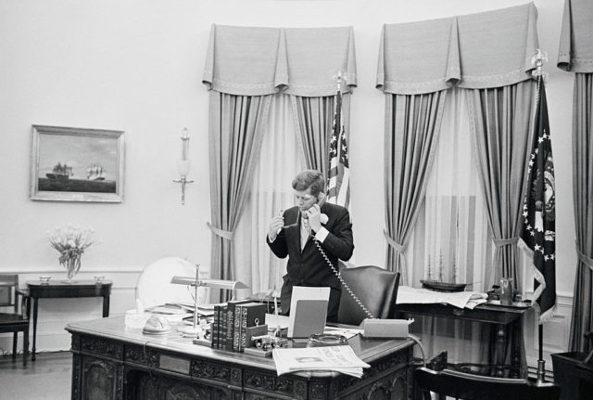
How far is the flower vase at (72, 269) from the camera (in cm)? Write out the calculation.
Edges: (71, 256), (71, 281)
Real size ≈ 24.5 cm
Apparent size = 281 − 256 = 25 px
Focal length ≈ 550 px
Distance from the camera = focal length × real size / apparent size = 550 × 24.5 / 25 = 539.0 cm
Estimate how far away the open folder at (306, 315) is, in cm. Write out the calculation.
Edges: (306, 286), (306, 338)
Real size ≈ 25.3 cm
Apparent size = 338 − 286 = 52 px
Distance from the camera = focal length × real size / apparent size = 550 × 25.3 / 52 = 267.6 cm
